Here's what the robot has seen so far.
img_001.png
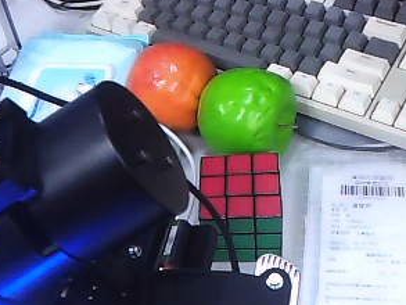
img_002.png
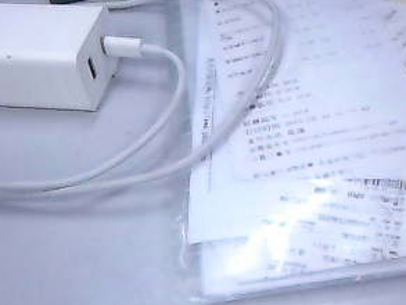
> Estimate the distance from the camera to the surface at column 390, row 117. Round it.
25 cm.
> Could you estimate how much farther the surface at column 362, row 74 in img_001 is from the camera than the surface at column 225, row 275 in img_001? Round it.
23 cm.
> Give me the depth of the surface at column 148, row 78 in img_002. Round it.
30 cm.
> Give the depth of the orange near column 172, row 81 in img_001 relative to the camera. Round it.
51 cm.
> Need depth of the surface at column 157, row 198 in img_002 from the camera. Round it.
25 cm.
